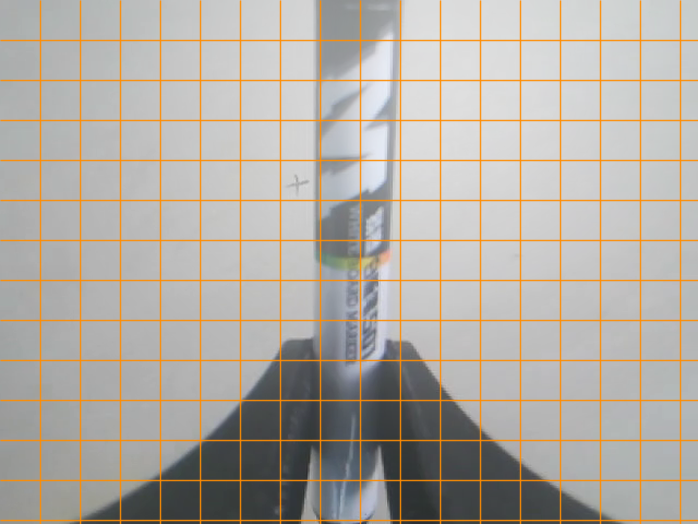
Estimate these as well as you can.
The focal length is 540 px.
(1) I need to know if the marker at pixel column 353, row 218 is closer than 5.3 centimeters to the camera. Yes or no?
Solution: No
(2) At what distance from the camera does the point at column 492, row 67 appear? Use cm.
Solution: Approximately 22.6 centimeters.
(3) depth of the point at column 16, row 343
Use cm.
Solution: It's roughly 24.6 centimeters from the lens.
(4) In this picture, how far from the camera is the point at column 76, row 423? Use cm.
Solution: 25.5 centimeters or so.
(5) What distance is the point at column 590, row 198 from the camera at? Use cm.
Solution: Approximately 24.0 centimeters.
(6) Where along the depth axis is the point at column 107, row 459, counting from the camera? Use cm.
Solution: Somewhere near 26.0 centimeters.
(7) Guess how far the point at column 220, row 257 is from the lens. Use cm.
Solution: 24.0 centimeters from the camera.
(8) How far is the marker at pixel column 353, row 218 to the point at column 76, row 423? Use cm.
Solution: About 22.6 centimeters.
